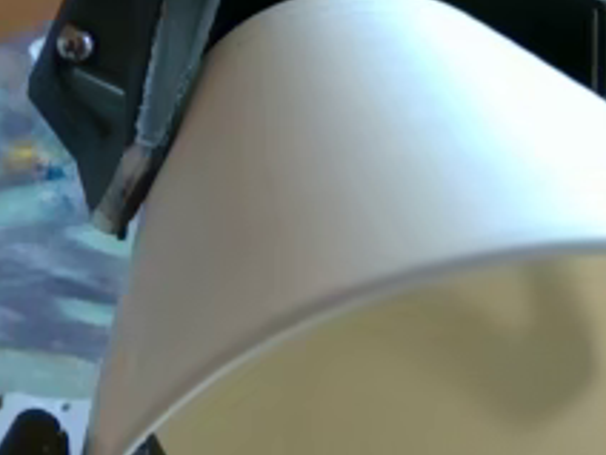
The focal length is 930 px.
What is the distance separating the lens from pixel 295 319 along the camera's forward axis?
7.0 cm

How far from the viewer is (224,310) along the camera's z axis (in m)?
0.074

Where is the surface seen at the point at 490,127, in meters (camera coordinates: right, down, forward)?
(0.016, -0.009, 0.091)

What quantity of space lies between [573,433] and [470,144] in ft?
0.188

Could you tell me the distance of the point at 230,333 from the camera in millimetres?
71

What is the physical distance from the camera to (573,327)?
131 mm

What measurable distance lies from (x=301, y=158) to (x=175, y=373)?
0.088 feet

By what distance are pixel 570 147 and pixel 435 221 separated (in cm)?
1.9

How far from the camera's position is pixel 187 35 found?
0.132 m

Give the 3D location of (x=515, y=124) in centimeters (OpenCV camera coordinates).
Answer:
(1.9, -1.0, 9.2)

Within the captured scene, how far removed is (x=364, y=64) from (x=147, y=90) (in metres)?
0.032

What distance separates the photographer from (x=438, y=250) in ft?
0.230

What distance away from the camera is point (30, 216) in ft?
3.472

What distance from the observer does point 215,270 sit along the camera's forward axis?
0.081 m

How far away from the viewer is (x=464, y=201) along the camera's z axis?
0.077 metres

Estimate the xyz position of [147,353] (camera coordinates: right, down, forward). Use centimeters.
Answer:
(-1.3, 1.0, 7.8)
